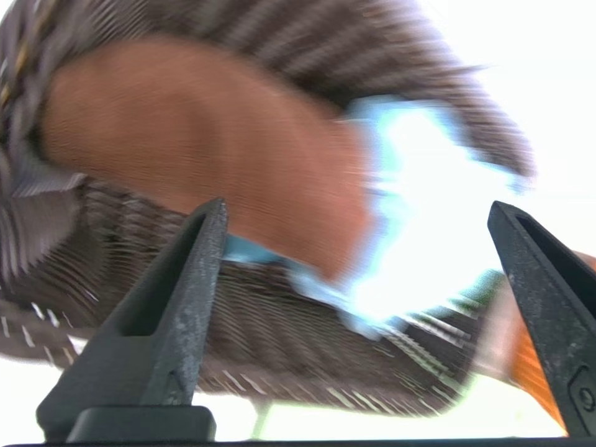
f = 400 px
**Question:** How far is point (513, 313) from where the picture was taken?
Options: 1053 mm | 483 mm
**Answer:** 483 mm

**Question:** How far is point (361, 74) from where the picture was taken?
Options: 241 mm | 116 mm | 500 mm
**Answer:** 241 mm

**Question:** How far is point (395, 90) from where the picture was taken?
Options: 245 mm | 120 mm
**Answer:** 245 mm

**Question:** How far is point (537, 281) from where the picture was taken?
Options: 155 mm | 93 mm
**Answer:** 93 mm

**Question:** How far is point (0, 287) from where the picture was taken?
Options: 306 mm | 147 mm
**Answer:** 147 mm

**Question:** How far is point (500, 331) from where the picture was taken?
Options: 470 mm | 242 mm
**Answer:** 470 mm

